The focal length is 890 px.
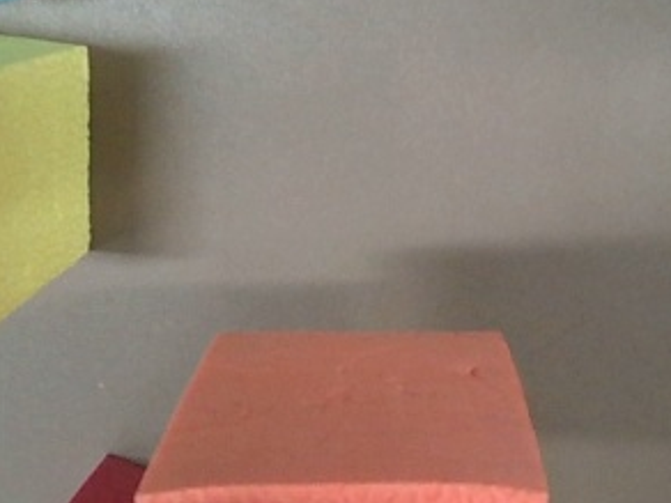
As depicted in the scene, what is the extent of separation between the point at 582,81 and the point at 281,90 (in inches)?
3.11

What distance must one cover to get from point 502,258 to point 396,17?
71 millimetres

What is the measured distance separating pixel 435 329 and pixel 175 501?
0.136 m

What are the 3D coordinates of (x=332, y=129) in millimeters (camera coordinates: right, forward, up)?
(0, 241, 33)

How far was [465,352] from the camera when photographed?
0.176 metres

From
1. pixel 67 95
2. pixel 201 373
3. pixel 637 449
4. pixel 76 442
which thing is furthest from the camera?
pixel 76 442

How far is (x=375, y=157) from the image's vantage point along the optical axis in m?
0.241

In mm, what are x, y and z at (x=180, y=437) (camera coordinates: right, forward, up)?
(-25, 145, -30)

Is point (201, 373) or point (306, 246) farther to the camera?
point (306, 246)

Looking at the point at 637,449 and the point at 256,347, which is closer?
the point at 256,347

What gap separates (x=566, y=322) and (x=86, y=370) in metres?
0.145

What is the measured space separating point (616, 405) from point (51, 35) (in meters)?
0.188

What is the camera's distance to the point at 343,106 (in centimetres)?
23.8

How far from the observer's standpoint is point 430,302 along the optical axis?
0.252 meters

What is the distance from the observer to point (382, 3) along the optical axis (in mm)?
228

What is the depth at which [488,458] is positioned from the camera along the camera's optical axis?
136mm

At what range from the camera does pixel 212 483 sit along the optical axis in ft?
0.429

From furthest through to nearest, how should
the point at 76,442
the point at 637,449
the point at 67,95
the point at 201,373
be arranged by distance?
the point at 76,442, the point at 637,449, the point at 67,95, the point at 201,373

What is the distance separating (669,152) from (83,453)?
199mm

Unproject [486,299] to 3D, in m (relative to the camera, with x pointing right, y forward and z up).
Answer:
(0.043, 0.250, -0.014)

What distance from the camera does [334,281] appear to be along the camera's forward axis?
25.5cm

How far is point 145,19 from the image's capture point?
239 mm

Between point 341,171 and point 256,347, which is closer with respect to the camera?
point 256,347
